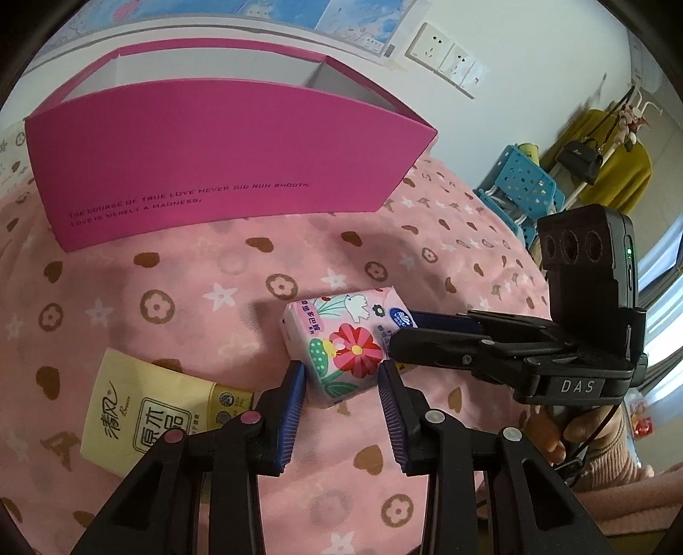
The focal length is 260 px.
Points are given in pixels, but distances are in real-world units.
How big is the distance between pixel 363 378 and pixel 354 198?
6.48 inches

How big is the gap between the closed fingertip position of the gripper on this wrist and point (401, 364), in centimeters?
3.2

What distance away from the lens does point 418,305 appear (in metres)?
0.20

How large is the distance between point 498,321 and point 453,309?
0.195 ft

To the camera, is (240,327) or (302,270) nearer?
(240,327)

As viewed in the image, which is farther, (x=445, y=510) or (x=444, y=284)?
(x=444, y=284)

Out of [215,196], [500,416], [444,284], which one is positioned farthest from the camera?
[444,284]

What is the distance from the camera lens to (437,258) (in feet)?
0.84

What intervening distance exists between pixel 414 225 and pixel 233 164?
0.20 m

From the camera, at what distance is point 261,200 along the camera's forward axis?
0.18 metres

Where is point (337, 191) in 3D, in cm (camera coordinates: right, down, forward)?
(-0.5, -9.0, 20.5)

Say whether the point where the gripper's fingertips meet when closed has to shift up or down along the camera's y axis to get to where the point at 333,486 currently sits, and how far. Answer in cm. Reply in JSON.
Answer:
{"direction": "down", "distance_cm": 5.9}

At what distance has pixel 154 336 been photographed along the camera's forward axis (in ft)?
0.37

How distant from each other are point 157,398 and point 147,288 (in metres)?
0.07

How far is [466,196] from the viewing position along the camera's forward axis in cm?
41.1

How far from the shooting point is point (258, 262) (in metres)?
0.17

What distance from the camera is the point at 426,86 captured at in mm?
377

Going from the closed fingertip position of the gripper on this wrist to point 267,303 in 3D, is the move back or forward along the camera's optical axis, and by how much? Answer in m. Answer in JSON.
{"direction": "forward", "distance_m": 0.022}

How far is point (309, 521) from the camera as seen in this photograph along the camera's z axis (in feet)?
0.31

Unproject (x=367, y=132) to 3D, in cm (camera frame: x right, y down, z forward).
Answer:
(1.8, -11.8, 15.8)

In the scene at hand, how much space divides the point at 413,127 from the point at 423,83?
0.37 m

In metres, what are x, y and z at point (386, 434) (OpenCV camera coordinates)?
(0.025, 0.076, 0.135)

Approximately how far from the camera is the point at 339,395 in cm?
11.3

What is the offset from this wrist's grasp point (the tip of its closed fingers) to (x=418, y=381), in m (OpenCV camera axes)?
(0.050, 0.019, 0.032)

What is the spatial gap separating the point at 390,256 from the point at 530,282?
280 millimetres

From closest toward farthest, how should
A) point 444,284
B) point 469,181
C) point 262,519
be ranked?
point 262,519 → point 444,284 → point 469,181

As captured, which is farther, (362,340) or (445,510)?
(362,340)
